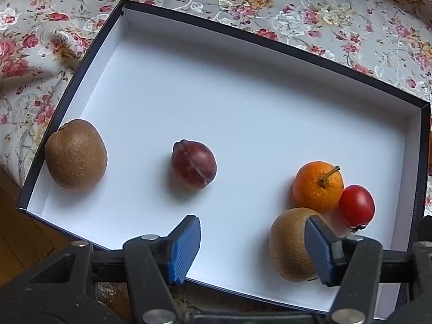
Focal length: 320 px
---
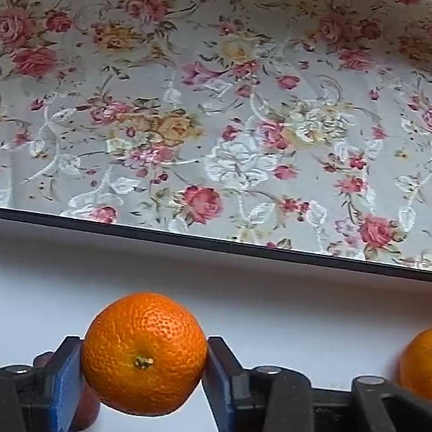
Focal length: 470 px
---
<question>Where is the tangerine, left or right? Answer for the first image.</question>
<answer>right</answer>
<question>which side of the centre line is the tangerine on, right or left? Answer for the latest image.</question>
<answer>left</answer>
